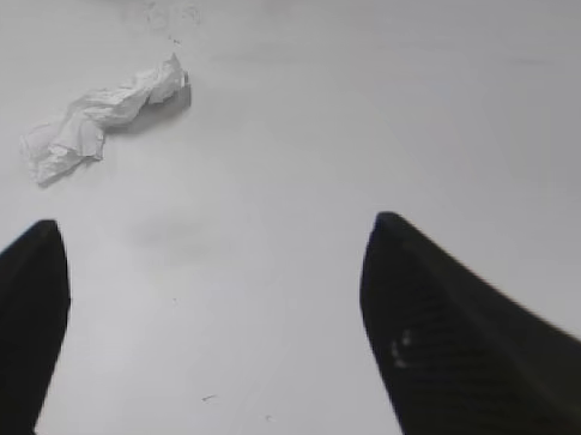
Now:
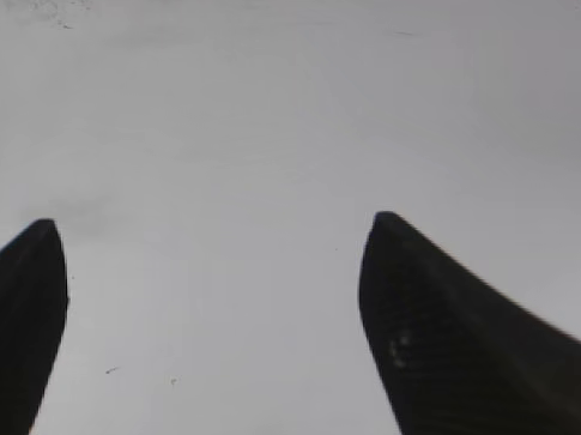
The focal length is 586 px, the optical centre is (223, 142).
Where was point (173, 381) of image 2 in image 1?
[263, 421]
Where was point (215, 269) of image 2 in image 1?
[311, 307]
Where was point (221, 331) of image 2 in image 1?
[314, 374]
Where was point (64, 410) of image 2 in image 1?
out of view
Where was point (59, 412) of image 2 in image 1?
out of view
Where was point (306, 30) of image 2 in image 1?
[422, 54]
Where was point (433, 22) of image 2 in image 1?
[567, 50]
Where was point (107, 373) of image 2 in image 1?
[199, 403]
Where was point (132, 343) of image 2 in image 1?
[225, 376]
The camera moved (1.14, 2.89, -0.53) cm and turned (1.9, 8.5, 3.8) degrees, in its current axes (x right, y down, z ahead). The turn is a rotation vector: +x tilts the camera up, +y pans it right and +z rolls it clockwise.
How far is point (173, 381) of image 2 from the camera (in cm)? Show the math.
In image 1: (263, 421)
Lens distortion: small
Corrected for the turn = (263, 421) rotated by (-1.9, -8.5, -3.8) degrees = (195, 444)
Disparity in y = 444 − 381 = 63 px
Pixels from centre = 444 − 142 = 302 px
Depth = (focal length × move down − pixels from centre × move ahead) ÷ disparity = (586 × 2.89 − 302 × (-0.53)) ÷ 63 = (1693.54 − (-160.06)) ÷ 63 = 1853.6 ÷ 63 = 29.4 cm
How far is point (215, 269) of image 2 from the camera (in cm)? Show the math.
In image 1: (311, 307)
Lens distortion: small
Corrected for the turn = (311, 307) rotated by (-1.9, -8.5, -3.8) degrees = (235, 323)
Disparity in y = 323 − 269 = 54 px
Pixels from centre = 323 − 142 = 181 px
Depth = (focal length × move down − pixels from centre × move ahead) ÷ disparity = (586 × 2.89 − 181 × (-0.53)) ÷ 54 = (1693.54 − (-95.93)) ÷ 54 = 1789.47 ÷ 54 = 33.1 cm
